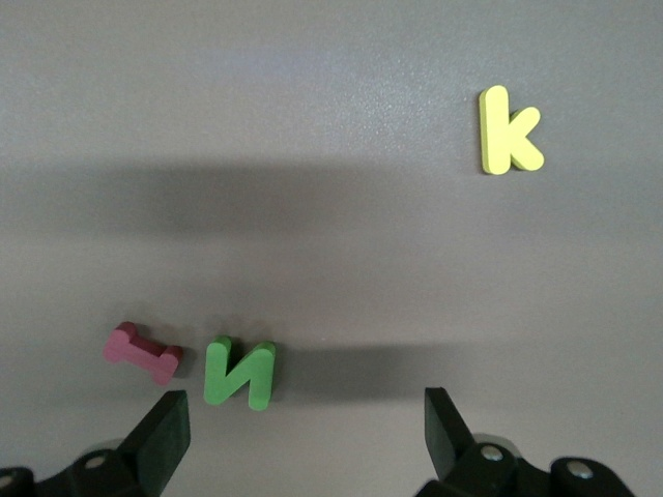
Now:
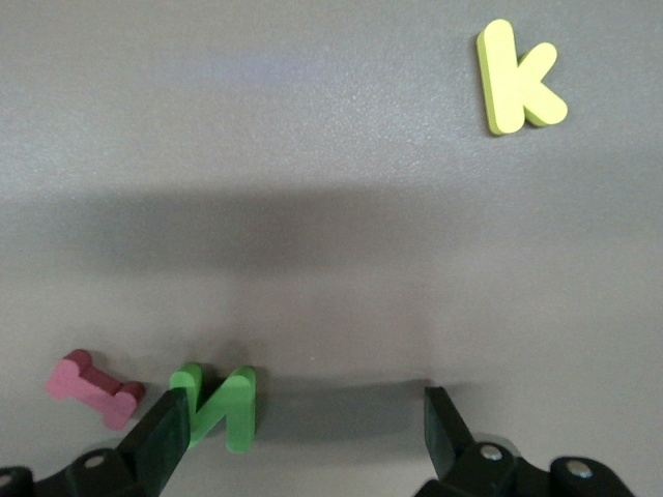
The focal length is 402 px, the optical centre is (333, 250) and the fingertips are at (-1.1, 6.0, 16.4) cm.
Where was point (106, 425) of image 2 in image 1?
[154, 380]
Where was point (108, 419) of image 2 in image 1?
[155, 376]
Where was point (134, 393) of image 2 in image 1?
[175, 355]
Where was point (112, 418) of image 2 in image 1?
[158, 375]
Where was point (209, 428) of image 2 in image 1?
[235, 389]
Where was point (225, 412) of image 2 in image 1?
[249, 377]
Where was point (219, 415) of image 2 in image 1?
[243, 380]
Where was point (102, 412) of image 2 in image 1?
[149, 371]
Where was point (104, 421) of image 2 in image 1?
[152, 378]
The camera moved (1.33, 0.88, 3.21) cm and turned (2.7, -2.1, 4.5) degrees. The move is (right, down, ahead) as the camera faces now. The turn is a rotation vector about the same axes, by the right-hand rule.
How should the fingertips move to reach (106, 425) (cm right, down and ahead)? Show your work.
In image 1: (154, 380)
Lens distortion: small
With the camera's turn undone = (154, 380) rotated by (-2.7, 2.1, -4.5) degrees = (180, 412)
Shift in x = 180 - 106 = 74 px
Pixels from centre = 180 - 333 = -153 px
Depth = (focal length · move right - pixels from centre · move ahead) / shift = (402 · 1.33 - (-153) · 3.21) / 74 = (534.66 - (-491.13)) / 74 = 1025.79 / 74 = 13.9 cm
Right of the camera ≈ -8.0 cm
Down from the camera ≈ 6.1 cm
Offset = (right, down, depth) - fingertips = (-8.0, 6.1, 13.9) - (-1.1, 6.0, 16.4) = (-6.9, 0.1, -2.5) cm
Between the fingers? no
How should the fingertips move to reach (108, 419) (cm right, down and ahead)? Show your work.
In image 1: (155, 376)
Lens distortion: small
With the camera's turn undone = (155, 376) rotated by (-2.7, 2.1, -4.5) degrees = (181, 408)
Shift in x = 181 - 108 = 73 px
Pixels from centre = 181 - 333 = -152 px
Depth = (focal length · move right - pixels from centre · move ahead) / shift = (402 · 1.33 - (-152) · 3.21) / 73 = (534.66 - (-487.92)) / 73 = 1022.58 / 73 = 14.0 cm
Right of the camera = (x - centre x) · depth / focal length = (108 - 333) · 14.0 / 402 = -7.8 cm
Down from the camera = (y - centre y) · depth / focal length = (419 - 250) · 14.0 / 402 = 5.9 cm
Offset = (right, down, depth) - fingertips = (-7.8, 5.9, 14.0) - (-1.1, 6.0, 16.4) = (-6.7, -0.1, -2.4) cm
Between the fingers? no
